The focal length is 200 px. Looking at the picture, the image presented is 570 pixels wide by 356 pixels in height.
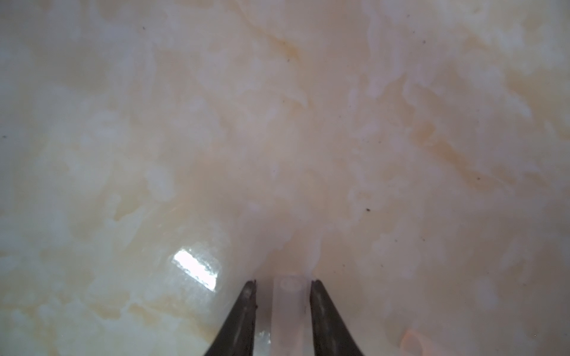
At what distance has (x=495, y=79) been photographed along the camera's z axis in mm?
103

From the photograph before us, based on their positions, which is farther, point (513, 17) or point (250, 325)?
point (513, 17)

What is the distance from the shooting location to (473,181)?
4.08 inches

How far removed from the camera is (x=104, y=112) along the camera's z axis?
0.092 metres

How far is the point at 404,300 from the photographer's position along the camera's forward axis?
0.338 ft

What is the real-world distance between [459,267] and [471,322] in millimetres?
29

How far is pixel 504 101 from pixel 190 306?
0.612 ft

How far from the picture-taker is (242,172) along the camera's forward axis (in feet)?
0.317

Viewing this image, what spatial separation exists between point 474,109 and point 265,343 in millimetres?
154

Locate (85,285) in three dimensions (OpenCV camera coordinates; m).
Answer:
(-0.093, 0.047, 0.094)

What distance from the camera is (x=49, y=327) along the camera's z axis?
3.67 inches

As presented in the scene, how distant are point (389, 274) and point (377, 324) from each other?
25mm

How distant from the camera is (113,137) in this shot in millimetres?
93

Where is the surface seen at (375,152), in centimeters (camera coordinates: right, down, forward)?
(4.6, -1.2, 10.0)

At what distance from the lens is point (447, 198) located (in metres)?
0.103

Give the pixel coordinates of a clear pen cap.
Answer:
(289, 308)

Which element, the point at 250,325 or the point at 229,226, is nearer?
the point at 250,325
